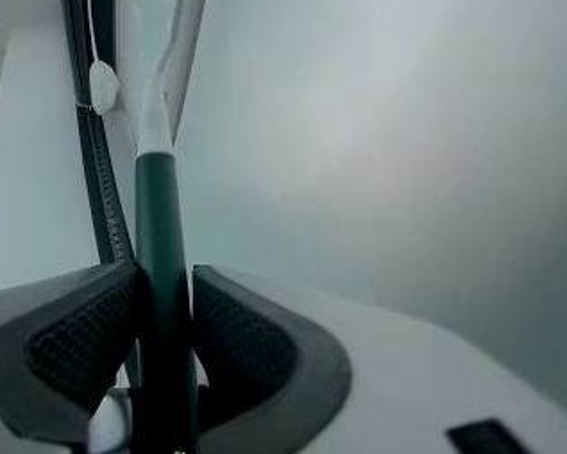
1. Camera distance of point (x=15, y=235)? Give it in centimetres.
Depth: 37.0 cm.
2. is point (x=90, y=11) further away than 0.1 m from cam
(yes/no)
Yes.
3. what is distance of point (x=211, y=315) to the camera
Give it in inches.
Depth: 3.8 in.
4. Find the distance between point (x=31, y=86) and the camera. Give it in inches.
Somewhere near 18.0 in.
